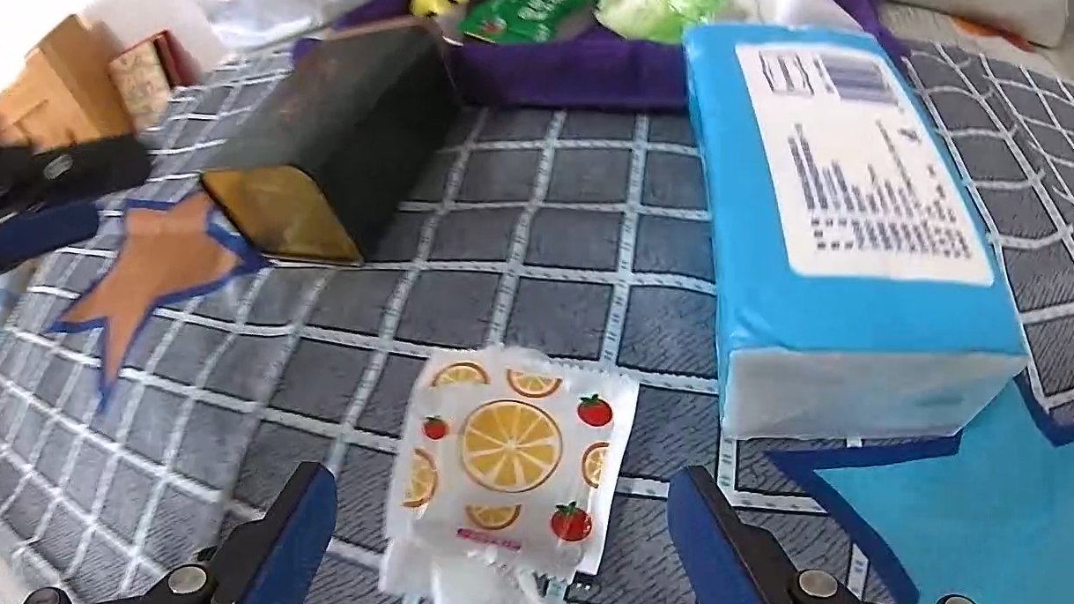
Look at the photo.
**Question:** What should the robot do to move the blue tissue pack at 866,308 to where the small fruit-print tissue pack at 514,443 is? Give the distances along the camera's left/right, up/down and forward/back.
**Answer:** Left by 82 mm, then down by 37 mm, then forward by 45 mm.

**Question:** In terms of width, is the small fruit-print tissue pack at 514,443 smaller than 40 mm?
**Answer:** No.

